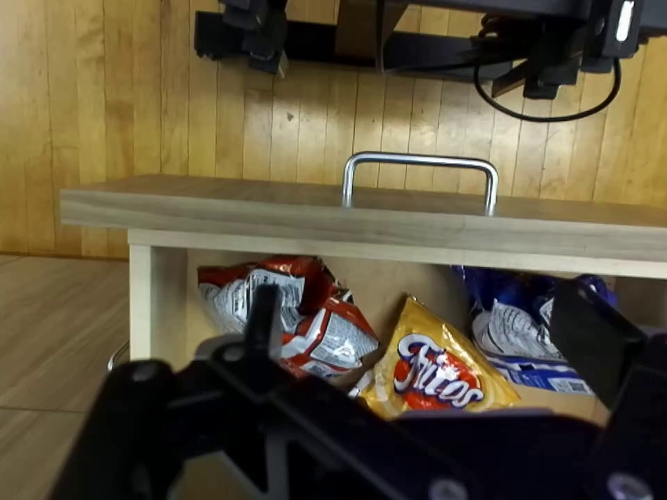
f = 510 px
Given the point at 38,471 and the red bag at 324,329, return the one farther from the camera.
point at 38,471

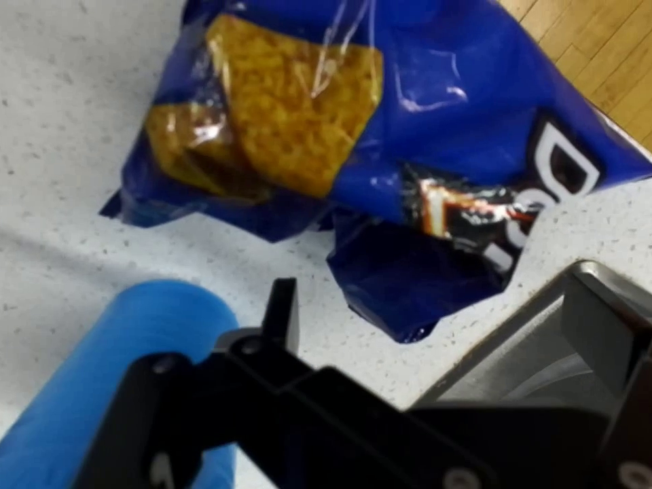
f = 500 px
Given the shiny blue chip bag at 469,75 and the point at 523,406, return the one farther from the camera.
shiny blue chip bag at 469,75

